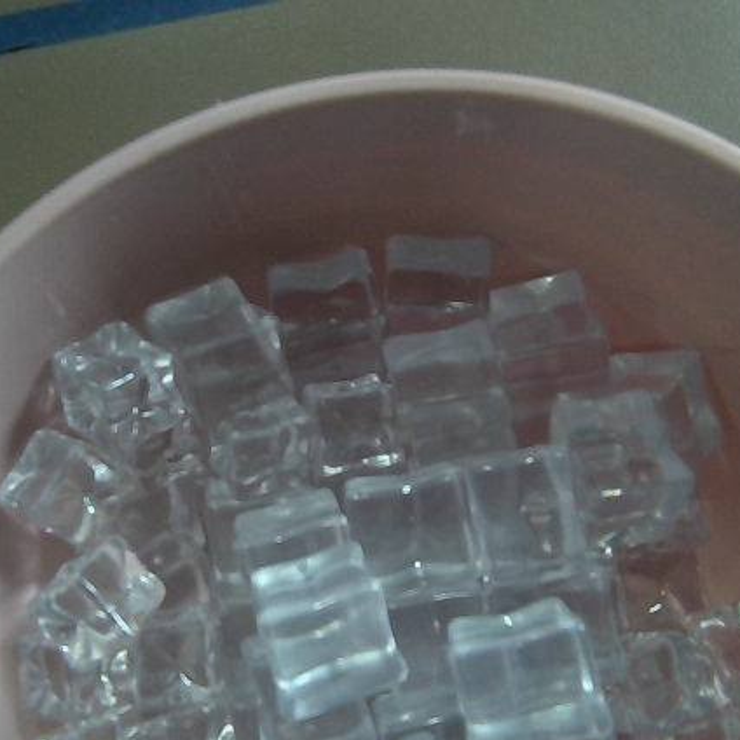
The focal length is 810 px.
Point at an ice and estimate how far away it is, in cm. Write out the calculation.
Position in the image: (58, 484)
Opposite edges: (38, 528), (81, 442)
Span in pixels = √((81 - 38)² + (528 - 442)²) = 96 px
Actual span ≈ 2.0 cm
Distance from the camera = focal length · actual span / span in pixels = 810 · 2.0 / 96 = 16.9 cm
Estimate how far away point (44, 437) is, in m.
0.165
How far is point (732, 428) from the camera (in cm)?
17.6
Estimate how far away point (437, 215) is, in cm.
16.4
